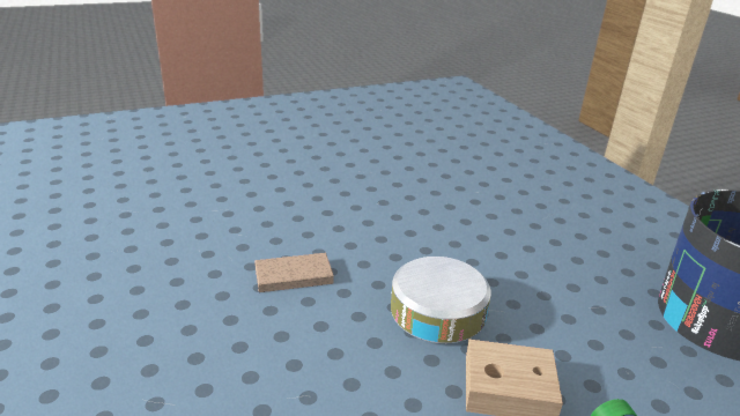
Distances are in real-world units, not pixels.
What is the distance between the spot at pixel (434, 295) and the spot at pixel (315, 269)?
0.124 metres

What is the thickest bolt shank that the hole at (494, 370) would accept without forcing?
0.015 metres

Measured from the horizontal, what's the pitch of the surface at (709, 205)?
90°

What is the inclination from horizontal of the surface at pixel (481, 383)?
0°

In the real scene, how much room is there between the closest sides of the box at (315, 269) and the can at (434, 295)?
0.059 metres

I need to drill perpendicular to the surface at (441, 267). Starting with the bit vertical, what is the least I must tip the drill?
0°

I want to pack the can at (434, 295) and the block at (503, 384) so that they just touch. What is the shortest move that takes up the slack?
0.016 metres

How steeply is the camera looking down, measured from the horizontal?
31°

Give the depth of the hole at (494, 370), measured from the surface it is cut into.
0.011 metres

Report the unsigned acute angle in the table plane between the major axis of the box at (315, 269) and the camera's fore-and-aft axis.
74°

